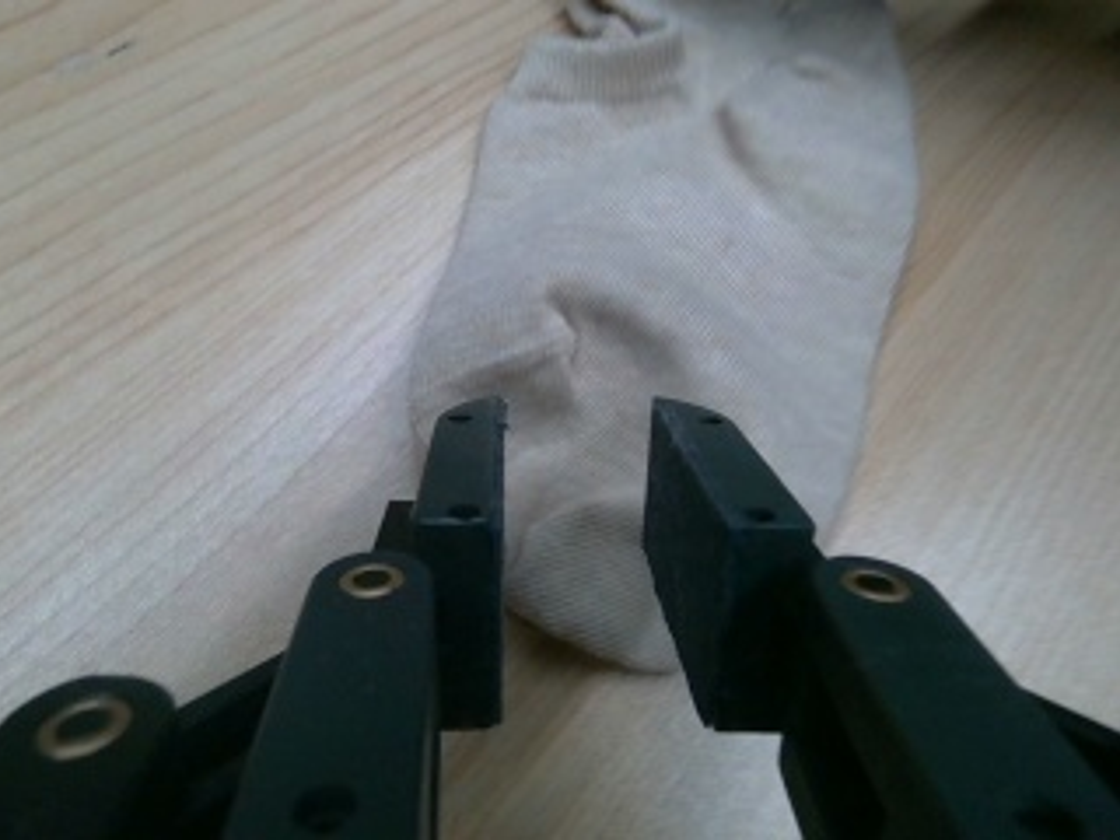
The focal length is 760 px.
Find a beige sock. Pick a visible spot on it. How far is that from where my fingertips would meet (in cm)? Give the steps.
Where the fingertips would meet: at (569, 470), depth: about 11.4 cm
Beige sock: at (677, 264), depth: about 12.9 cm
Ahead = object depth - fingertip depth = 12.9 - 11.4 = 1.5 cm
Right of the fingertips: about 2.0 cm
Down from the fingertips: about -3.4 cm
Total distance = sqrt(ahead^2 + right^2 + down^2) = sqrt(1.5^2 + 2.0^2 + (-3.4)^2) = 4.2 cm
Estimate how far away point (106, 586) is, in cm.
11.1
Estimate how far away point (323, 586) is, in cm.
6.8
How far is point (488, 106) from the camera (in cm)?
16.1
